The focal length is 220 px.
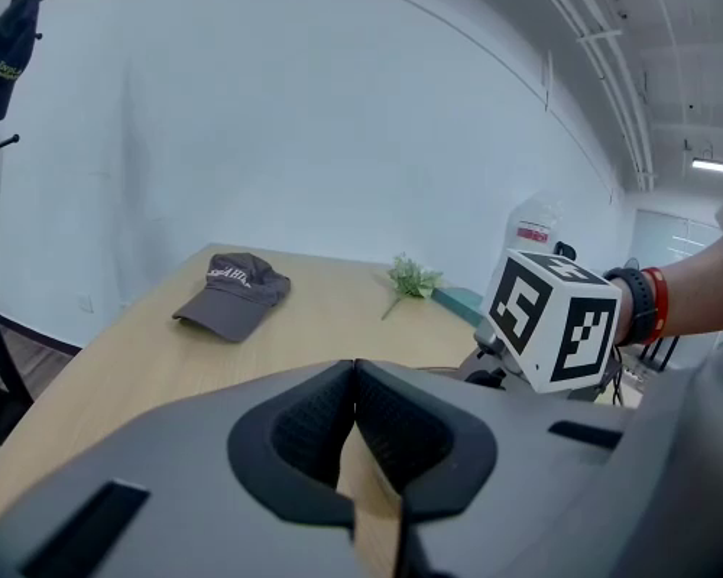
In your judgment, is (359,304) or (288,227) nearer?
(359,304)

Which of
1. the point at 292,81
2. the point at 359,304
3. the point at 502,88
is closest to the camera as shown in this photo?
the point at 359,304

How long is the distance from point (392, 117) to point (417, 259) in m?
0.760

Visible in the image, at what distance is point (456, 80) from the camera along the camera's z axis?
2.878ft

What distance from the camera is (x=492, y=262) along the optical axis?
145.3cm

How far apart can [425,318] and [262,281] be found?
419 millimetres

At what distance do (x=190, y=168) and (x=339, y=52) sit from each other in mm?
861

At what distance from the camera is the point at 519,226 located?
4.436 feet

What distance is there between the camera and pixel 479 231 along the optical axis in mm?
1306

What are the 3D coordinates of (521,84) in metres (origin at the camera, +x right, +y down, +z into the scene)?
(1.271, -1.514, 1.019)

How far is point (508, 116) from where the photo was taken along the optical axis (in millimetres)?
1077

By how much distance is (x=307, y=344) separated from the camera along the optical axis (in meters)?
0.360

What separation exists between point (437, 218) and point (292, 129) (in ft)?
2.872

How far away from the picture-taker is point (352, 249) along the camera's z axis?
41.03 inches

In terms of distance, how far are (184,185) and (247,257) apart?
62.4 centimetres

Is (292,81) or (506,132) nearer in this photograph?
(292,81)

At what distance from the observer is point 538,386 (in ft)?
0.357

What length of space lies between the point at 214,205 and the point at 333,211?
516mm

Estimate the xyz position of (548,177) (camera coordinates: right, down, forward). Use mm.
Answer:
(1661, -914, 1420)

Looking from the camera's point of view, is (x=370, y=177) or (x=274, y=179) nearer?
(x=274, y=179)

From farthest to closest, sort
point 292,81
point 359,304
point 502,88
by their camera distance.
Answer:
1. point 502,88
2. point 292,81
3. point 359,304

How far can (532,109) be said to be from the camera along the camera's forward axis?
1.130 metres

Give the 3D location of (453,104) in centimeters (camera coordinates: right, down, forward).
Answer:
(54.2, -103.2, 93.2)
